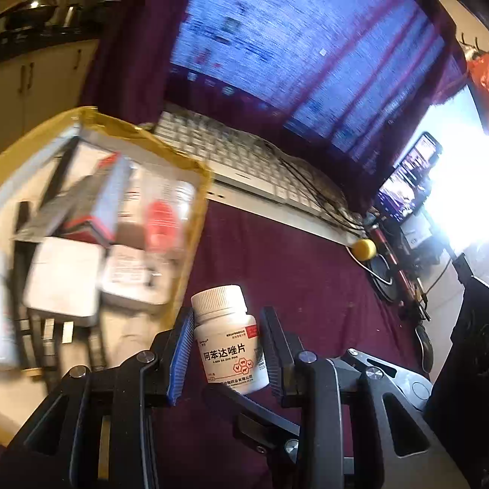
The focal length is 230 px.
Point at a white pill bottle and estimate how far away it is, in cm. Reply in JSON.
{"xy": [226, 335], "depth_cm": 10.3}
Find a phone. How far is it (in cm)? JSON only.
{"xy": [406, 189], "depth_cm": 28.2}
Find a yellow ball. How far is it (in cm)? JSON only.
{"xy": [364, 248], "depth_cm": 36.5}
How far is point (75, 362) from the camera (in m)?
0.117
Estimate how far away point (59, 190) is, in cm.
16.7
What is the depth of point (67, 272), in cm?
11.4
